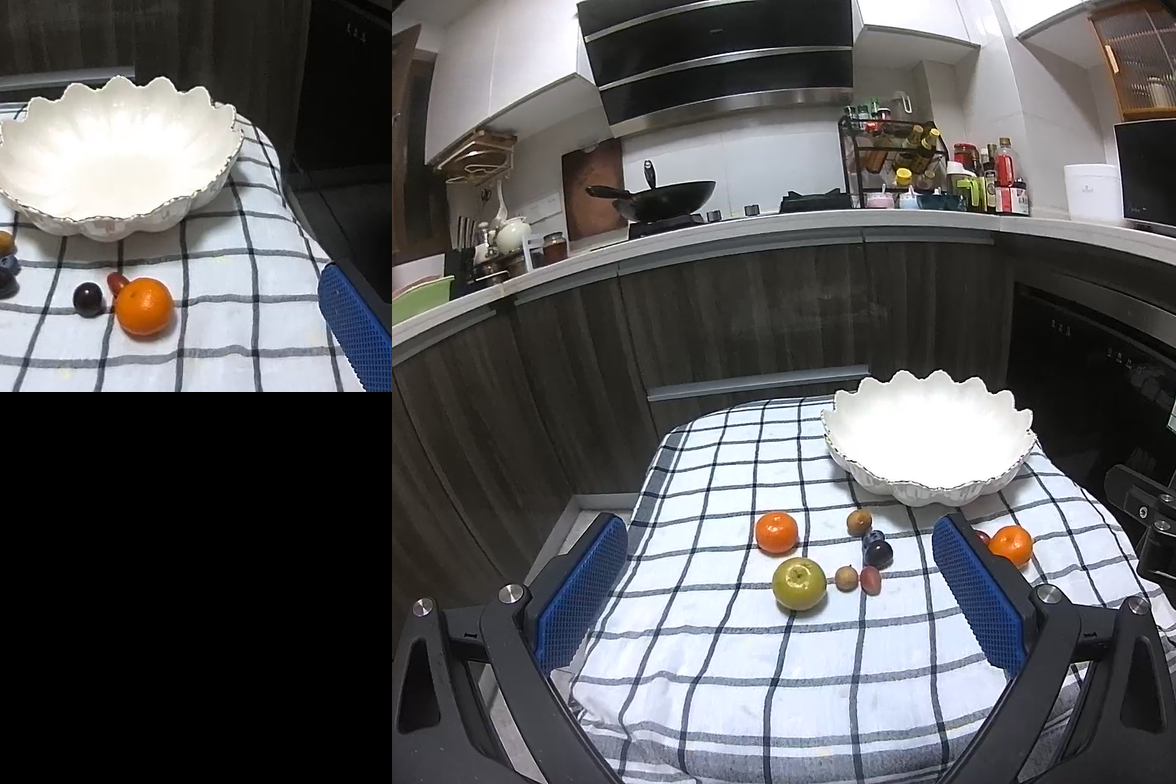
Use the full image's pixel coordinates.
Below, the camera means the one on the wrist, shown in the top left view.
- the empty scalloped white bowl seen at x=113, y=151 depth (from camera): 49.6 cm
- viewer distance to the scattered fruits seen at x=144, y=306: 28.5 cm
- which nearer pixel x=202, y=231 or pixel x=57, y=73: pixel x=202, y=231
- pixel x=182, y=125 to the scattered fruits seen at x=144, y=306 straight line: 27.7 cm
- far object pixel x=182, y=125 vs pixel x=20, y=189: pixel x=182, y=125
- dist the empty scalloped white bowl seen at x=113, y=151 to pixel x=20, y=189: 13.9 cm
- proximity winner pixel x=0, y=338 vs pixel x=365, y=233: pixel x=0, y=338
